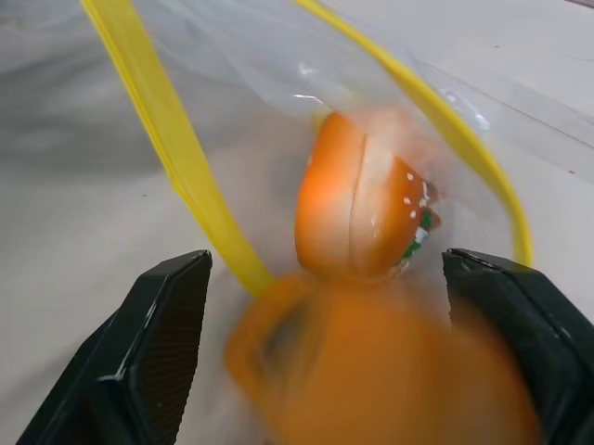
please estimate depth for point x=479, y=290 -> About 0.081 metres
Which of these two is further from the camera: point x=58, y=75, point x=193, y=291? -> Point x=58, y=75
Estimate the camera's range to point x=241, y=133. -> About 0.172 metres
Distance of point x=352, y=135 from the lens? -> About 0.125 metres
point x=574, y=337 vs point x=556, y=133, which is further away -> Point x=556, y=133
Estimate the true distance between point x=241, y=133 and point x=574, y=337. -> About 0.147 metres
